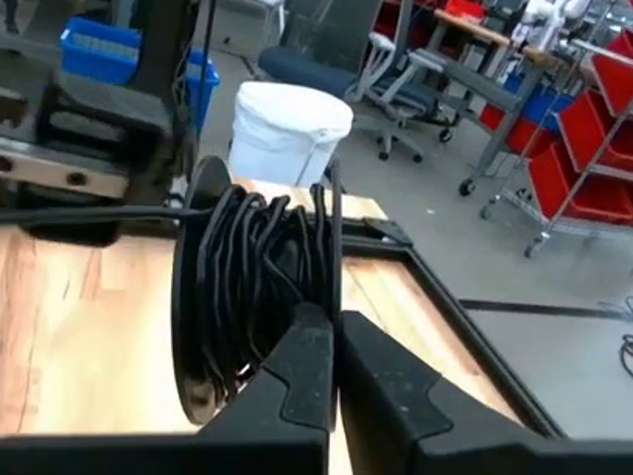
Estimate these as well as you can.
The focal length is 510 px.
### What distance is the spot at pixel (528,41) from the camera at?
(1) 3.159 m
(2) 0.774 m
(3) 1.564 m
1

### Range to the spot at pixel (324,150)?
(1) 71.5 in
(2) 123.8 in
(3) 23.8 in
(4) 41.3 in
1

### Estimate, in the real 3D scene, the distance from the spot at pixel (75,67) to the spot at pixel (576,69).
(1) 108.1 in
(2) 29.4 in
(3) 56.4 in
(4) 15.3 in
1

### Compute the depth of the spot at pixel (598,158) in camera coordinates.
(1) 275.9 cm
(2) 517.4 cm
1

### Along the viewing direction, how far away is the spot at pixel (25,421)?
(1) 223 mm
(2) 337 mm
2

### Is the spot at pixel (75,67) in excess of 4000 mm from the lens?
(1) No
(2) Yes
1

